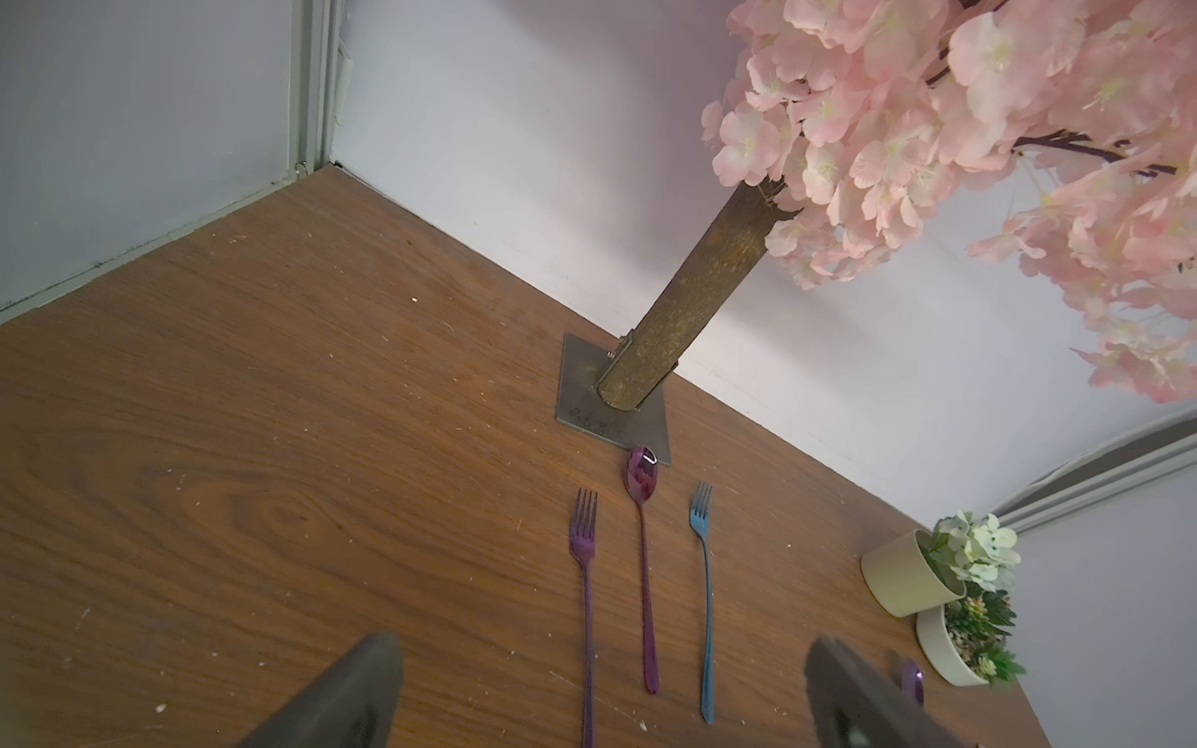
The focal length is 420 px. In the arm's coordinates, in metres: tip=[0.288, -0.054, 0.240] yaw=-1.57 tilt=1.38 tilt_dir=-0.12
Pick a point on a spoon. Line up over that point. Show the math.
Spoon: at (642, 460)
Where the gripper would land: below the picture
Gap right in the picture ≈ 0.164 m
Gap up in the picture ≈ 0.275 m
Picture right, in the arm's axes = (cos(yaw), sin(yaw)) = (cos(-1.57), sin(-1.57)) = (0.001, -1.000)
Picture up, in the arm's axes = (-sin(yaw), cos(yaw)) = (1.000, 0.001)
Move = gap right × picture right + gap up × picture up = 0.164 × (0.001, -1.000) + 0.275 × (1.000, 0.001) = (0.275, -0.164) m
Target = tip + move = (0.288, -0.054) + (0.275, -0.164) = (0.563, -0.218) m
Length of the move = √(0.275² + (-0.164)²) = 0.320 m
Already lined up (within 0.02 m)? 0.320 ≥ 0.02, so no
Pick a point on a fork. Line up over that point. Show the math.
Fork: at (700, 507)
Where the gripper would land: below the picture
Gap right in the picture ≈ 0.259 m
Gap up in the picture ≈ 0.267 m
Picture right, in the arm's axes = (cos(yaw), sin(yaw)) = (cos(-1.57), sin(-1.57)) = (0.001, -1.000)
Picture up, in the arm's axes = (-sin(yaw), cos(yaw)) = (1.000, 0.001)
Move = gap right × picture right + gap up × picture up = 0.259 × (0.001, -1.000) + 0.267 × (1.000, 0.001) = (0.267, -0.259) m
Target = tip + move = (0.288, -0.054) + (0.267, -0.259) = (0.555, -0.313) m
Length of the move = √(0.267² + (-0.259)²) = 0.372 m
Already lined up (within 0.02 m)? 0.372 ≥ 0.02, so no
